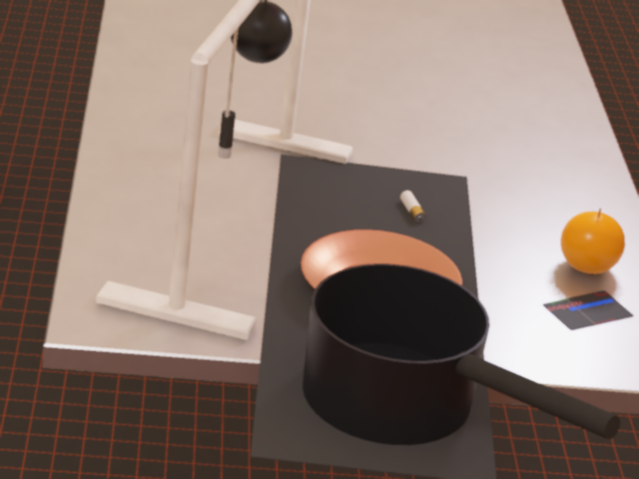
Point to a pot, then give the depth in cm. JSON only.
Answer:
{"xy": [411, 331], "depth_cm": 175.1}

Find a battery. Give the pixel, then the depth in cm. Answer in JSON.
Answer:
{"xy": [227, 135], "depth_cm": 179.7}

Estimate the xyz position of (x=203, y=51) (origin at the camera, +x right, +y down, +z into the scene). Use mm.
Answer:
(-108, -175, 1627)

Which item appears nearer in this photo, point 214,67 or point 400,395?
point 400,395

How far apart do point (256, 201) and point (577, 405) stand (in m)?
0.596

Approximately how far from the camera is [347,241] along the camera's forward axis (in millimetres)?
1901

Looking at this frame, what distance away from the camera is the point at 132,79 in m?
2.224

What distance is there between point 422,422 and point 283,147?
0.579 meters

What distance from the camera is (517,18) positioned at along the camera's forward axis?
255.1 centimetres

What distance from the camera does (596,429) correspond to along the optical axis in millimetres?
1491

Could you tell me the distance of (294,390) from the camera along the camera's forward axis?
168.1 centimetres

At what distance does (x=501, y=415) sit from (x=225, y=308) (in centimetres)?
110.5

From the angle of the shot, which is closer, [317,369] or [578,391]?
[317,369]

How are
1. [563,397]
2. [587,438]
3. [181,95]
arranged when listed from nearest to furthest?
1. [563,397]
2. [181,95]
3. [587,438]

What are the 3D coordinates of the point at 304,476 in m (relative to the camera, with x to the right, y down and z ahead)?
(-0.023, 0.353, 2.609)

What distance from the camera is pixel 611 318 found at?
1864mm

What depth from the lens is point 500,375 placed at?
5.131ft

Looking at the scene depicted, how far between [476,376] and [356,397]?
11.3 centimetres

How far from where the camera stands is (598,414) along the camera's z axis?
1493 mm
